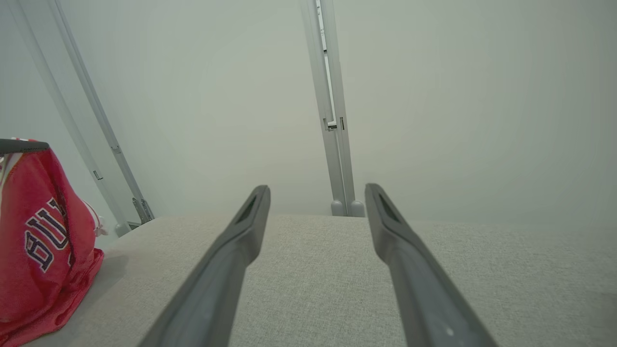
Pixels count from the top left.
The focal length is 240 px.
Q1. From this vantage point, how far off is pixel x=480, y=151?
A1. 56.1 cm from the camera.

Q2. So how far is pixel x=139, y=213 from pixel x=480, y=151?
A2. 144.2 cm or so.

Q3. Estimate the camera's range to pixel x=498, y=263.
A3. About 28.1 cm from the camera.

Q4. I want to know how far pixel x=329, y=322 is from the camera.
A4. Approximately 24.7 cm.

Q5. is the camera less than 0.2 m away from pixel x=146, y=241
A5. no

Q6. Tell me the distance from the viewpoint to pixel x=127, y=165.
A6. The depth is 112.6 cm.

